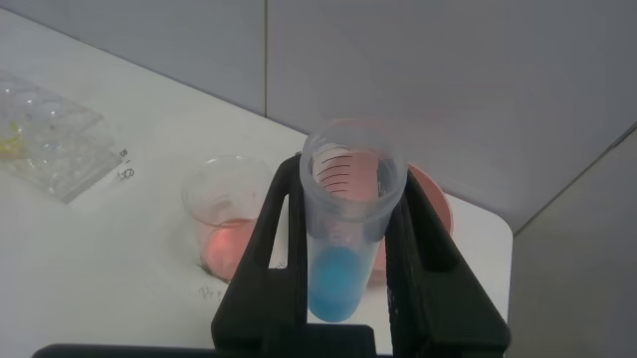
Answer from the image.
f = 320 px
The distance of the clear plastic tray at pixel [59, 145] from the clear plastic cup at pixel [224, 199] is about 205 mm.
